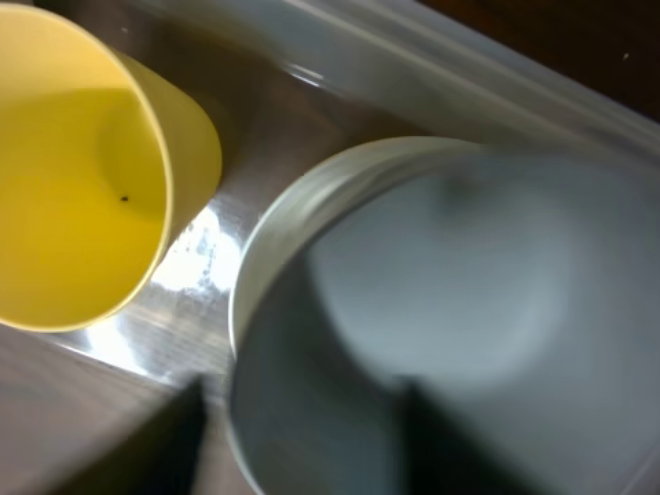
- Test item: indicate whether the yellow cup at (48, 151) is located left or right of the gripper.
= left
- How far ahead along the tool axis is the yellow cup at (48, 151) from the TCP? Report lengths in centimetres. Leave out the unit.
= 8.7
